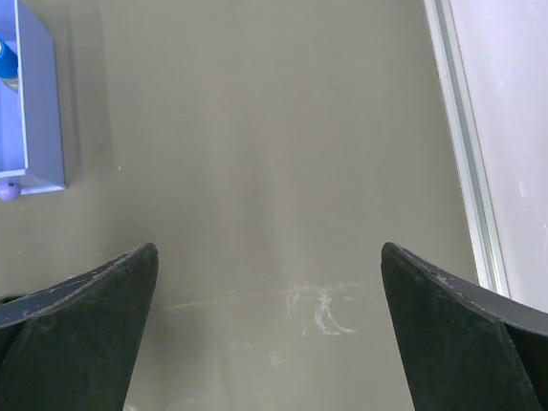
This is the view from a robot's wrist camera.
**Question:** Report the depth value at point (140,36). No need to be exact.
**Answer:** 40 cm

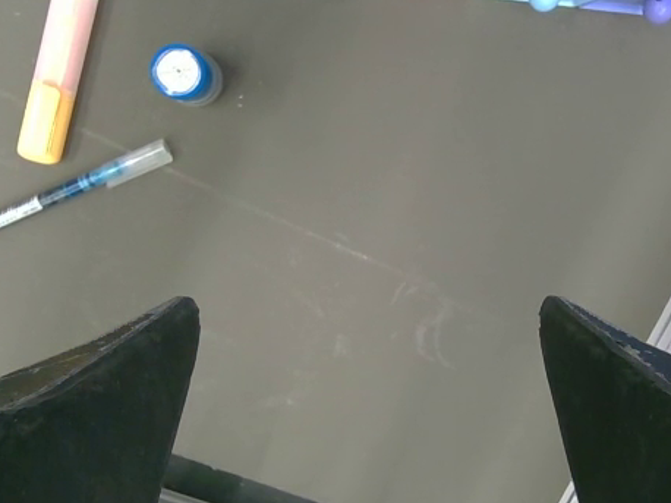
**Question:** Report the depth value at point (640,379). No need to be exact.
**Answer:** 9 cm

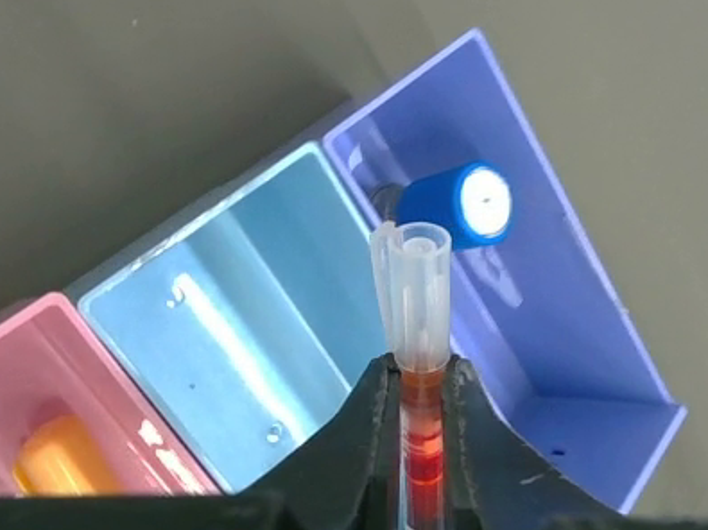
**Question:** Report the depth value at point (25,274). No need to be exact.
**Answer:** 22 cm

